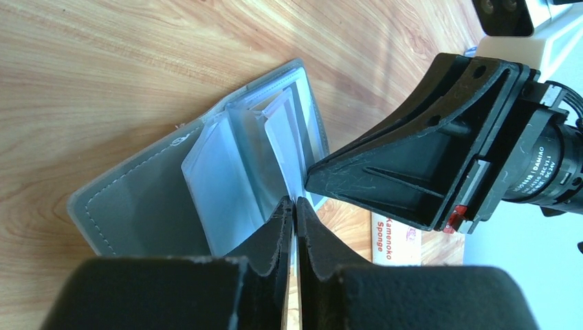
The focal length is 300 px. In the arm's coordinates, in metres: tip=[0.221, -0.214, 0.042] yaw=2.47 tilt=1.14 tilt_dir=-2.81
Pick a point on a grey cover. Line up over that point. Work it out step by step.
Grey cover: at (132, 211)
Where the gripper would land: (260, 198)
Offset right in the image ~ -0.064 m
Offset up in the image ~ -0.001 m
Image right, in the arm's axes = (cos(yaw), sin(yaw)) = (cos(2.47), sin(2.47)) = (-0.783, 0.622)
Image up, in the arm's axes = (-sin(yaw), cos(yaw)) = (-0.622, -0.783)
Move = offset right * image right + offset up * image up = -0.064 * (-0.783, 0.622) + (-0.001) * (-0.622, -0.783) = (0.051, -0.039) m
New position = tip + move = (0.221, -0.214) + (0.051, -0.039) = (0.272, -0.253) m
Length of the move = sqrt(0.051**2 + (-0.039)**2) = 0.064 m
Lined up before moving (within 0.02 m)? 0.064 >= 0.02, so no
